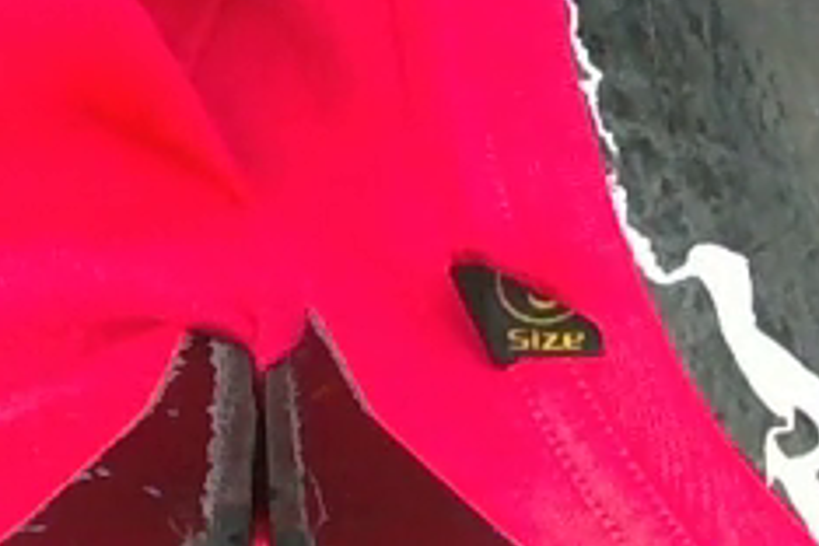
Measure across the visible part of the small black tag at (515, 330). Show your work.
Physical size ≈ 1.2 cm
Opposite edges: (498, 365), (536, 290)
Apparent size = √((536 - 498)² + (365 - 290)²) = 84 px
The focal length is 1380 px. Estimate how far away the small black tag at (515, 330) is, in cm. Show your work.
Depth = focal length · physical size / apparent size = 1380 · 1.2 / 84 = 19.7 cm
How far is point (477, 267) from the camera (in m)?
0.19
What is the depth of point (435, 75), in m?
0.19
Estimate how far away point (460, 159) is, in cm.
19.2
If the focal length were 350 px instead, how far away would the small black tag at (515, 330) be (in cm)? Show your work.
Depth = focal length · physical size / apparent size = 350 · 1.2 / 84 = 5.0 cm
